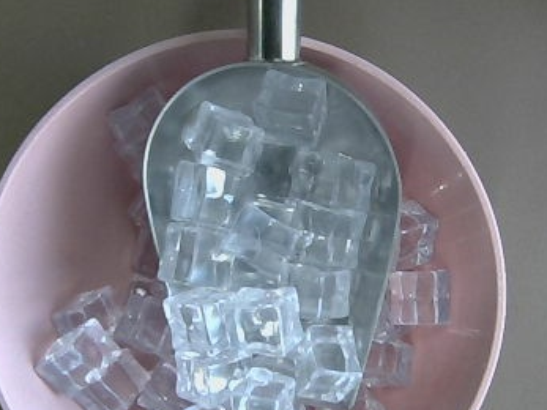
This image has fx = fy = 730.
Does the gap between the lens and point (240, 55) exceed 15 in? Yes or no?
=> No.
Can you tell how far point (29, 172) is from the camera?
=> 0.29 m.
